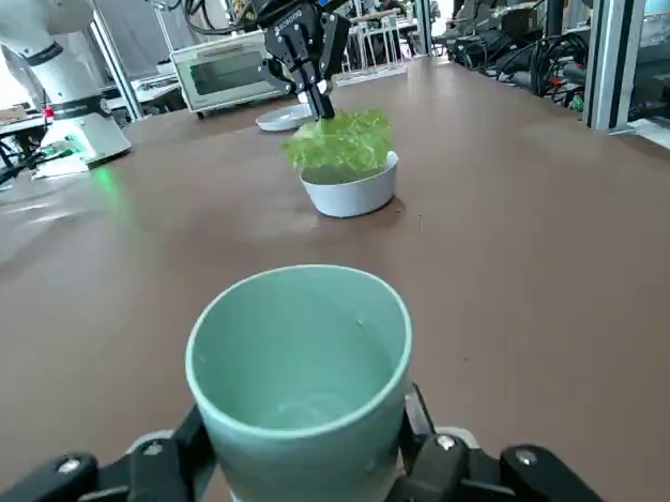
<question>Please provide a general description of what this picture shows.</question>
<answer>A gripper in the foreground holds a pale green cup above a brown table, while another robotic gripper holds leafy lettuce at a white bowl in a cluttered workspace.</answer>
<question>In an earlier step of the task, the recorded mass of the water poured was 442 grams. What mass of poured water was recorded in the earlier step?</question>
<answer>442 grams</answer>
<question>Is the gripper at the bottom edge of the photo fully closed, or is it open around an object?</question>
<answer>Open around an object</answer>
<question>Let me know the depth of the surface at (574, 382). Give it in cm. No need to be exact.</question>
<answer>24 centimeters</answer>
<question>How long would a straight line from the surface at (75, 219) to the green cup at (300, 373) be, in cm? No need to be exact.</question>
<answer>68 centimeters</answer>
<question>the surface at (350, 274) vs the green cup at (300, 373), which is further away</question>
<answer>the green cup at (300, 373)</answer>
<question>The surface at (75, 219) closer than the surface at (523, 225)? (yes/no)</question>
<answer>no</answer>
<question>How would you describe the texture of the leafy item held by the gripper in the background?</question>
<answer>The leaf has a ruffled, crinkled texture.</answer>
